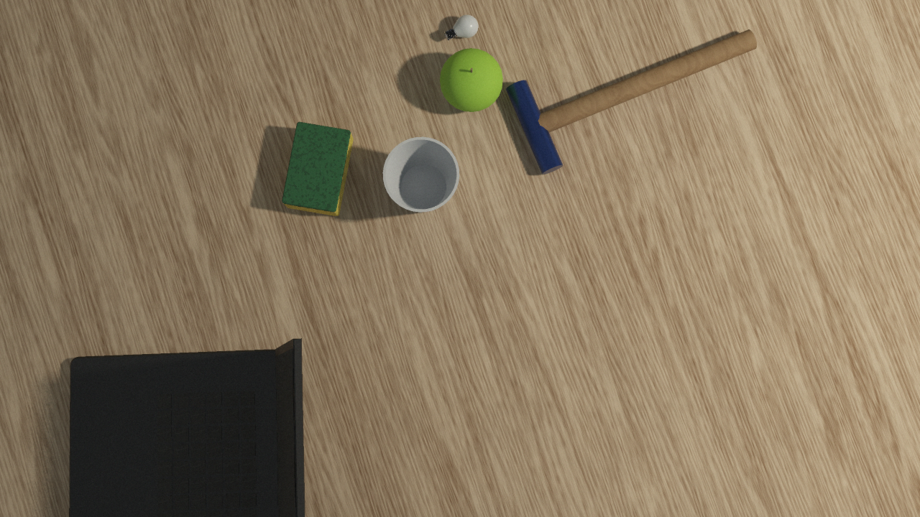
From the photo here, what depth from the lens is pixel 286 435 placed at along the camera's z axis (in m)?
1.077

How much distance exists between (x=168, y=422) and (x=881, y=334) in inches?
32.45

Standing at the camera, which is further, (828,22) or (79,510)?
(828,22)

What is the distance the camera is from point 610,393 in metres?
1.218

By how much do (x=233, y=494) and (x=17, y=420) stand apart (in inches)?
10.50

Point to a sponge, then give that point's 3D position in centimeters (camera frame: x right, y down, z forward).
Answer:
(318, 169), at (-16.3, -10.3, 121.5)

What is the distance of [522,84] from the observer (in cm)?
123.7

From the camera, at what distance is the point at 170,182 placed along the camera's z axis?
4.102 ft

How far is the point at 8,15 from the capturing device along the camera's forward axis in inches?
50.24

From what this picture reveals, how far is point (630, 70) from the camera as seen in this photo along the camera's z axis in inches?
49.79

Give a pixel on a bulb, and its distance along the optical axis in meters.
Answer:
[463, 28], 1.246 meters

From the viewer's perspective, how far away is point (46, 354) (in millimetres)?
1226

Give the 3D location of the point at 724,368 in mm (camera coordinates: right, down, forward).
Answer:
(305, 127, 1221)

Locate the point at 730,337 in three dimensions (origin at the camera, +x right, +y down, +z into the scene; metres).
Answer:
(0.313, 0.091, 1.225)

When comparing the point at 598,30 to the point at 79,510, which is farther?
the point at 598,30

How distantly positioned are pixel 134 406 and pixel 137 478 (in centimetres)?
8.1

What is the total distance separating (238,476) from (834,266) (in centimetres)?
72.7

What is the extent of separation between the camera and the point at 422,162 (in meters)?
1.241
